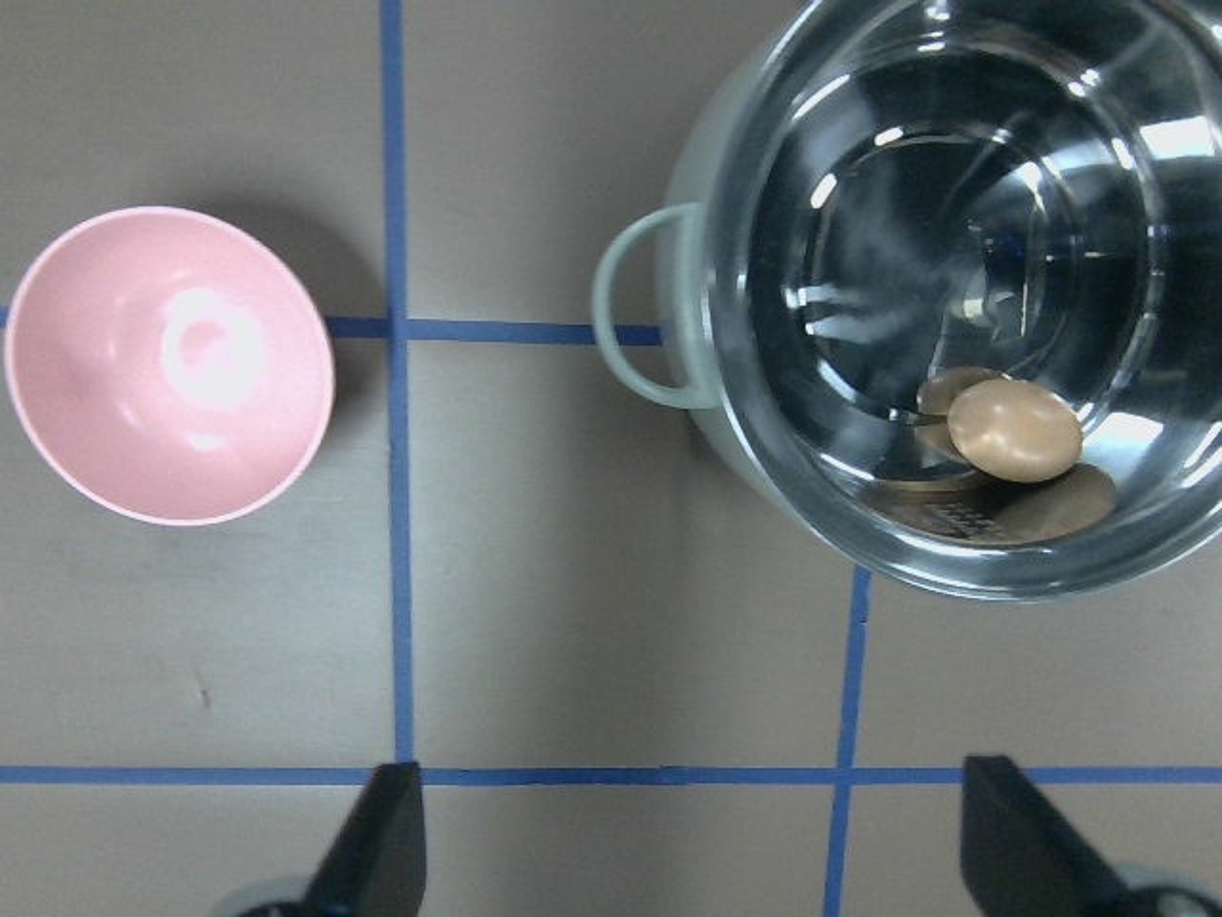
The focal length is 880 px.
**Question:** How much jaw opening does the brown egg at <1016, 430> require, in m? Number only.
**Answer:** 0.056

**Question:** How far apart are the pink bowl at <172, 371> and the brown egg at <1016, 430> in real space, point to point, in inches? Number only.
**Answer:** 15.1

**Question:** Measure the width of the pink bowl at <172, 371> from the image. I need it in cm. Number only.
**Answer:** 13.4

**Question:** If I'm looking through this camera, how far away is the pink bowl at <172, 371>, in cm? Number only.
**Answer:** 41.8

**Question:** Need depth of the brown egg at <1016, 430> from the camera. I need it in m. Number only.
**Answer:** 0.374

